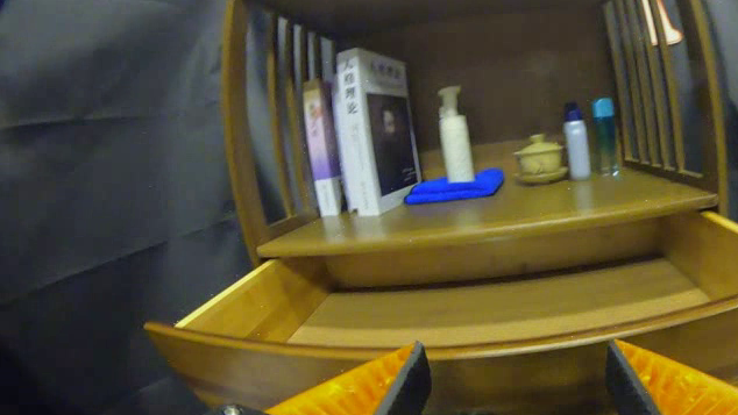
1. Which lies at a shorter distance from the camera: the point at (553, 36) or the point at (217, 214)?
the point at (553, 36)
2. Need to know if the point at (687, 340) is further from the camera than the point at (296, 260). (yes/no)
no
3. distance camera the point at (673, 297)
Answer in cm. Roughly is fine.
roughly 29 centimeters
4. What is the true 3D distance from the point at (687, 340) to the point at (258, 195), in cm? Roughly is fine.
roughly 46 centimeters
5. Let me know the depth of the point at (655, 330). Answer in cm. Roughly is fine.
roughly 13 centimeters
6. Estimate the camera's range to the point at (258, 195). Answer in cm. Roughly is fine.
roughly 47 centimeters
